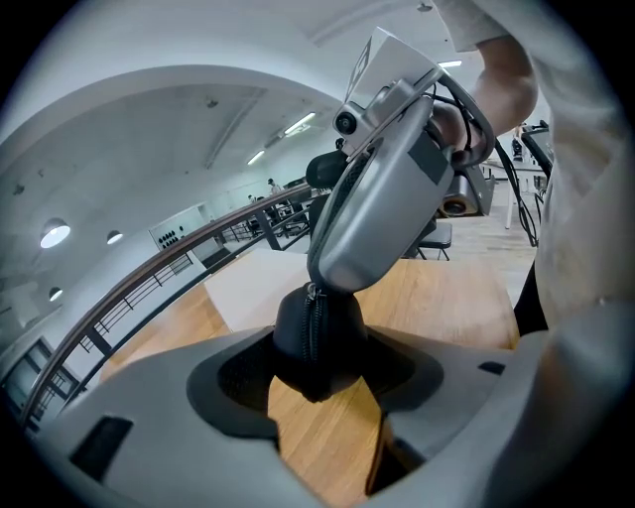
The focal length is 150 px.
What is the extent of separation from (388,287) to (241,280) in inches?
13.54

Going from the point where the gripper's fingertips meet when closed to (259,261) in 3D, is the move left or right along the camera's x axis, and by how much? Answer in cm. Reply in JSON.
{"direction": "left", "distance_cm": 17.8}

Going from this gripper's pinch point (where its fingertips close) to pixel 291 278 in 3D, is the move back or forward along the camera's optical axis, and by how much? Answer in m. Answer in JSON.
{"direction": "forward", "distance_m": 0.197}

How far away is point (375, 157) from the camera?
59 millimetres

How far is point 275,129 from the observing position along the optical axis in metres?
3.793

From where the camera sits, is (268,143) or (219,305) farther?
(268,143)

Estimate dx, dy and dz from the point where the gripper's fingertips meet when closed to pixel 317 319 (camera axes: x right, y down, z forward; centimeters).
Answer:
(-0.7, -1.3, -2.3)

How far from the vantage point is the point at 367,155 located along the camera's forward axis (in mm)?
84

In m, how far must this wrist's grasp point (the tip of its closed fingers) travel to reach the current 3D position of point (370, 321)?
0.149

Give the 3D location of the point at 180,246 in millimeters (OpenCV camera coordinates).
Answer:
(-695, -36, 617)

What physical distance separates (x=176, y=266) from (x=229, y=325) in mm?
5695

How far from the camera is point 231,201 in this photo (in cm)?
500.7

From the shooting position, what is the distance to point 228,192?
191.26 inches

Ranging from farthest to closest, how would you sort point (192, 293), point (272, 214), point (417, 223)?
point (272, 214) > point (192, 293) > point (417, 223)

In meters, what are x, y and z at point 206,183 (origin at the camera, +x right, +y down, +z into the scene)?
(-3.668, -2.385, 4.154)

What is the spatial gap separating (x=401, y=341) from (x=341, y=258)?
73 millimetres

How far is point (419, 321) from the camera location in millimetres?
188

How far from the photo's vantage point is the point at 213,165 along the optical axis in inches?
158.95

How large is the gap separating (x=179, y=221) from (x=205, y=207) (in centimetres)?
104.3

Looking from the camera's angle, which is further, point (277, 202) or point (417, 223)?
point (277, 202)

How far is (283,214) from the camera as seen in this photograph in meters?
3.091

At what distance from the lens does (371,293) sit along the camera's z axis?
0.275 m

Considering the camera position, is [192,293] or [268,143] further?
[268,143]

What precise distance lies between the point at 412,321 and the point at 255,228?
158.87 inches

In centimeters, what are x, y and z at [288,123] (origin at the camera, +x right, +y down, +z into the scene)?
(-83.1, -395.1, 368.3)

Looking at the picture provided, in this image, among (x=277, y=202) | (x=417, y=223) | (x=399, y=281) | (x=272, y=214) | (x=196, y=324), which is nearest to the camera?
(x=417, y=223)

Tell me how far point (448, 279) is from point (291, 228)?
3325 millimetres
